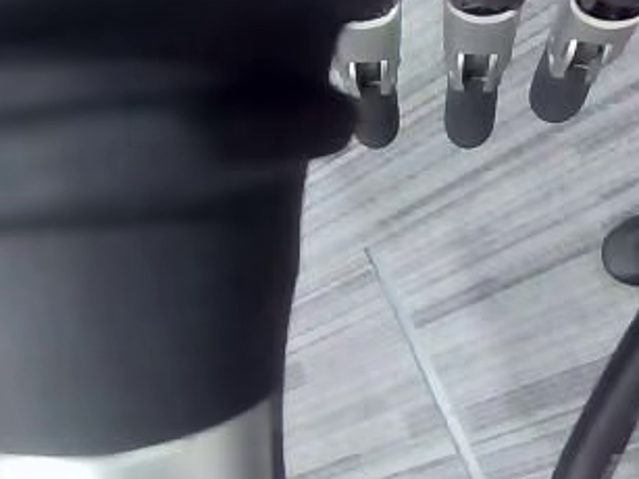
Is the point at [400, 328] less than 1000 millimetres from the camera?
yes
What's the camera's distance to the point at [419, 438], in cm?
65.1 centimetres
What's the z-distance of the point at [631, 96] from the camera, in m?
0.540 metres
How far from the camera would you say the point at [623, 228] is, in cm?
53.6 centimetres
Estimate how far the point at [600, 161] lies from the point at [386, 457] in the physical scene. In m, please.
0.379 metres
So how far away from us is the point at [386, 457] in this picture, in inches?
26.4 inches
